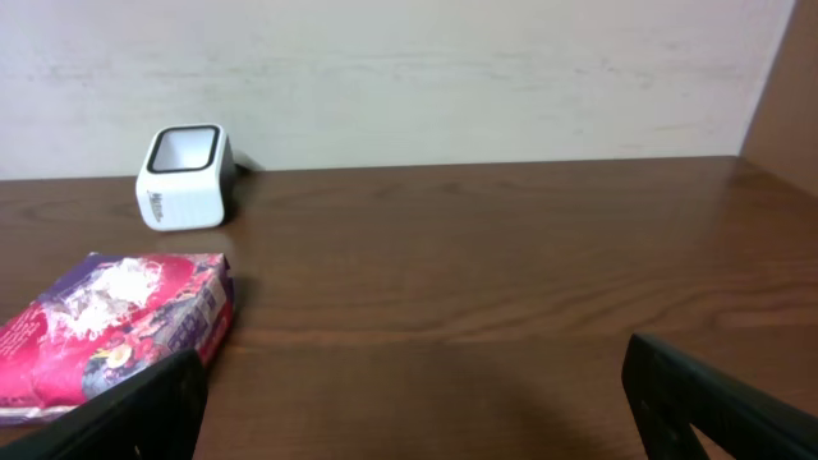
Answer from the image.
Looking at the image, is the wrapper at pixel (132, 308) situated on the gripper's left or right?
Left!

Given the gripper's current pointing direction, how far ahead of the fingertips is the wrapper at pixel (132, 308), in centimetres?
Still 15.4 centimetres.

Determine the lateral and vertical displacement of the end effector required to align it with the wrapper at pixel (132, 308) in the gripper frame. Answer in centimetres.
It's 18.3 centimetres left and 9.1 centimetres down in the gripper's frame.

